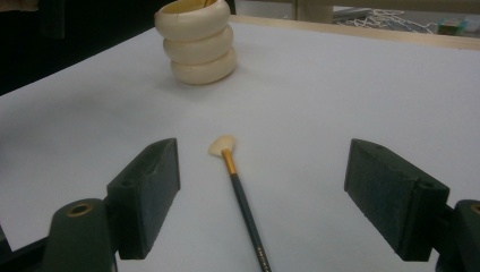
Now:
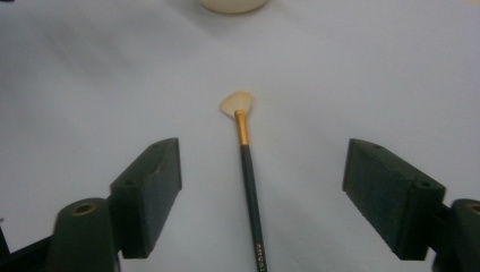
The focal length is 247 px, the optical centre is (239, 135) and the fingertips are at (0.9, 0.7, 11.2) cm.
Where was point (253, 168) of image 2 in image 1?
[244, 191]
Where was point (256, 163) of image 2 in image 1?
[246, 187]
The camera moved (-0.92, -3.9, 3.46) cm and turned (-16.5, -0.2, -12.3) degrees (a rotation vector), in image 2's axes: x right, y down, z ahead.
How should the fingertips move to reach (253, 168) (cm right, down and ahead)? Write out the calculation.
Match in image 1: (244, 191)
Lens distortion: small
Corrected for the turn = (244, 191) rotated by (16.5, 0.2, 12.3) degrees = (241, 119)
Shift in y = 119 - 168 = -49 px
Pixels from centre = 119 - 135 = -16 px
Depth = (focal length * move down - pixels from centre * move ahead) / shift = (247 * (-3.9) - (-16) * 3.46) / (-49) = (-963.3 - (-55.36)) / (-49) = -907.94 / (-49) = 18.5 cm
Right of the camera = (x - centre x) * depth / focal length = (253 - 239) * 18.5 / 247 = 1.0 cm
Down from the camera = (y - centre y) * depth / focal length = (168 - 135) * 18.5 / 247 = 2.5 cm
Offset = (right, down, depth) - fingertips = (1.0, 2.5, 18.5) - (0.9, 0.7, 11.2) = (0.1, 1.8, 7.3) cm
Would the fingertips close on that exact spot? no
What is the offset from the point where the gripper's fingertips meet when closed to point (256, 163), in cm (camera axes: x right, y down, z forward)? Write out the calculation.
Match in image 1: (246, 187)
Lens distortion: small
Corrected for the turn = (246, 187) rotated by (16.5, 0.2, 12.3) degrees = (243, 116)
Shift in y = 116 - 163 = -47 px
Pixels from centre = 116 - 135 = -19 px
Depth = (focal length * move down - pixels from centre * move ahead) / shift = (247 * (-3.9) - (-19) * 3.46) / (-47) = (-963.3 - (-65.74)) / (-47) = -897.56 / (-47) = 19.1 cm
Right of the camera = (x - centre x) * depth / focal length = (256 - 239) * 19.1 / 247 = 1.3 cm
Down from the camera = (y - centre y) * depth / focal length = (163 - 135) * 19.1 / 247 = 2.2 cm
Offset = (right, down, depth) - fingertips = (1.3, 2.2, 19.1) - (0.9, 0.7, 11.2) = (0.4, 1.5, 7.9) cm
Would the fingertips close on that exact spot? no
